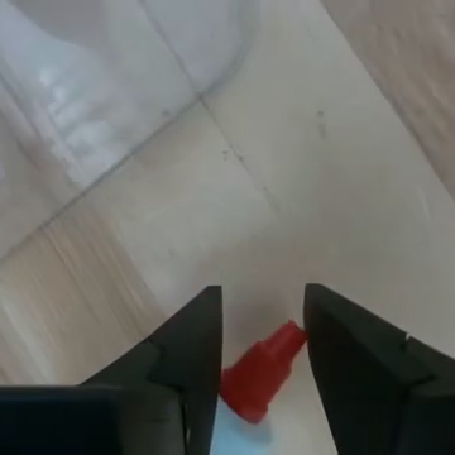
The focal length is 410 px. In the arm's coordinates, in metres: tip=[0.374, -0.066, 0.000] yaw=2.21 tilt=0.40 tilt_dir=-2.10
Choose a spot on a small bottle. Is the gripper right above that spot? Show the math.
Small bottle: pixel (254, 379)
Where the gripper would land: (270, 297)
Gap right in the picture ≈ -0.003 m
Gap up in the picture ≈ -0.021 m
Picture right, in the arm's axes = (cos(yaw), sin(yaw)) = (cos(2.21), sin(2.21)) = (-0.597, 0.803)
Picture up, in the arm's axes = (-sin(yaw), cos(yaw)) = (-0.803, -0.597)
Move = gap right × picture right + gap up × picture up = -0.003 × (-0.597, 0.803) + (-0.021) × (-0.803, -0.597) = (0.019, 0.010) m
Target = tip + move = (0.374, -0.066) + (0.019, 0.010) = (0.393, -0.056) m
Distance to move = √(0.019² + 0.010²) = 0.021 m
Lined up (within 0.02 m)? 0.021 ≥ 0.02, so no
